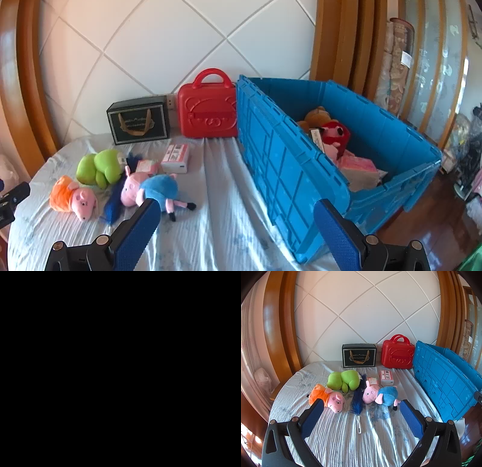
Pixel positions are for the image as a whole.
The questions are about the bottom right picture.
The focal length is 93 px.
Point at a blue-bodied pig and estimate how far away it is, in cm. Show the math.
Position in the image: (381, 394)
Edges: (364, 391), (397, 398)
Size in the image = √((397 − 364)² + (398 − 391)²) = 34 px
Real size ≈ 18.2 cm
Distance = focal length × real size / size in the image = 93 × 18.2 / 34 = 49.8 cm
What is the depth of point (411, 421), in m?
0.075
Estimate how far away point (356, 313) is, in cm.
66.7
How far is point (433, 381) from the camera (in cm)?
41.2
